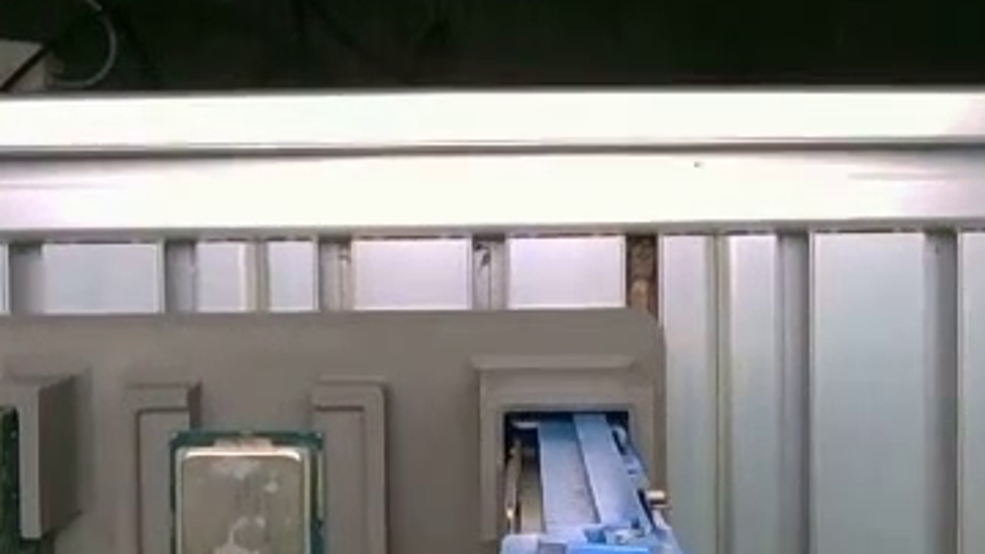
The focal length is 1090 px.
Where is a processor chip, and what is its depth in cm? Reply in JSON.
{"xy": [245, 506], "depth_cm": 25.8}
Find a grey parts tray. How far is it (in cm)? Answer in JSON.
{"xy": [407, 344], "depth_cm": 27.2}
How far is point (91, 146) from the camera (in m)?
0.277
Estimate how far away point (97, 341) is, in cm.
26.9
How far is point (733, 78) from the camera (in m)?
1.108
